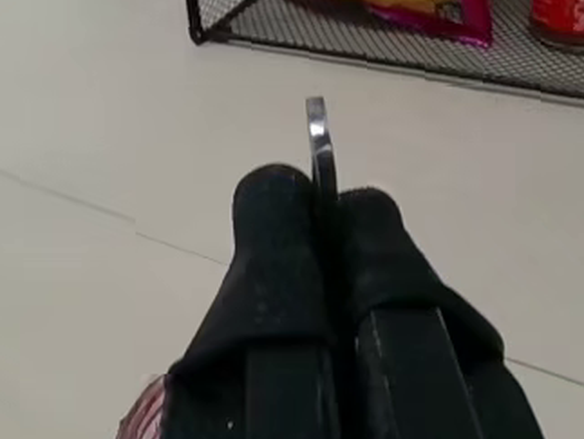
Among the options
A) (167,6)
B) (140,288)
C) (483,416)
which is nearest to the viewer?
(483,416)

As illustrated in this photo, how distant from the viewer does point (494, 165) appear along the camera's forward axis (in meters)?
0.311

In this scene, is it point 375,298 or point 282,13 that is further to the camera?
point 282,13

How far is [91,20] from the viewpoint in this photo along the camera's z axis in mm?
439

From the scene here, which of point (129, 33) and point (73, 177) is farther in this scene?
point (129, 33)

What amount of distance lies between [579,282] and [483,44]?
17.2cm

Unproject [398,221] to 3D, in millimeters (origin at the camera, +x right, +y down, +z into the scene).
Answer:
(13, 0, 89)

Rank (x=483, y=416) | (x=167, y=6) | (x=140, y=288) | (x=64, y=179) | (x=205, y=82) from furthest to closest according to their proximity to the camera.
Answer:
(x=167, y=6)
(x=205, y=82)
(x=64, y=179)
(x=140, y=288)
(x=483, y=416)

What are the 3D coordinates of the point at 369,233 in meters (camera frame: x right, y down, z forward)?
(0.009, 0.002, 0.085)

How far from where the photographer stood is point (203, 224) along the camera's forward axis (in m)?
0.286

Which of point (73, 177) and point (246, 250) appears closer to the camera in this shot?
point (246, 250)

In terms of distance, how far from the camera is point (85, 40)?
16.48 inches

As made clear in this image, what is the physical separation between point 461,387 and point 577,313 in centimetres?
20.4

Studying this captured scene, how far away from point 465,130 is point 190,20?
165 mm

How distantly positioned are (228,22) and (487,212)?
0.690 feet

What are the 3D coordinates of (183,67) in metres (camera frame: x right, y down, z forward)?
(-0.059, -0.084, 0.387)

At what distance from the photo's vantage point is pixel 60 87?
37.5 cm

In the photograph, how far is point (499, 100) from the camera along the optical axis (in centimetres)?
34.8

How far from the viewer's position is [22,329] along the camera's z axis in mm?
246

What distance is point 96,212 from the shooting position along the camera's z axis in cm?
29.5

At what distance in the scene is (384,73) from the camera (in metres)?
0.372

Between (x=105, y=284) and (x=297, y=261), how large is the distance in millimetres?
198

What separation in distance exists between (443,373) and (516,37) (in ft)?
1.206
